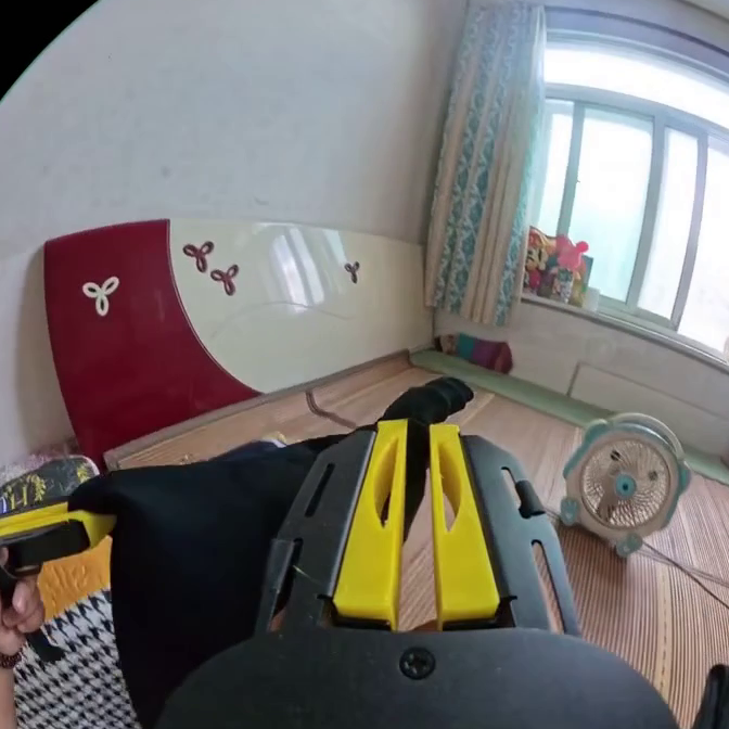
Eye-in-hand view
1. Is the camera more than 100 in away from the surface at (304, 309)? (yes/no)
No
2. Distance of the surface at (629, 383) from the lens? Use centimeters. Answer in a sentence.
The estimated depth of the surface at (629, 383) from the camera is 127.5 cm.
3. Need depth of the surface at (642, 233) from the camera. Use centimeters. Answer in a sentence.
From the lens, the surface at (642, 233) is about 127.6 cm away.
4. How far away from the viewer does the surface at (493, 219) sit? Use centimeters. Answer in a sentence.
In camera coordinates, the surface at (493, 219) has a depth of 153.8 cm.
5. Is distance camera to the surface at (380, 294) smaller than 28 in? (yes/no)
No
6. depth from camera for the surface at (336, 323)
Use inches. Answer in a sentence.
Seen from the camera, the surface at (336, 323) lies at a depth of 52.9 in.
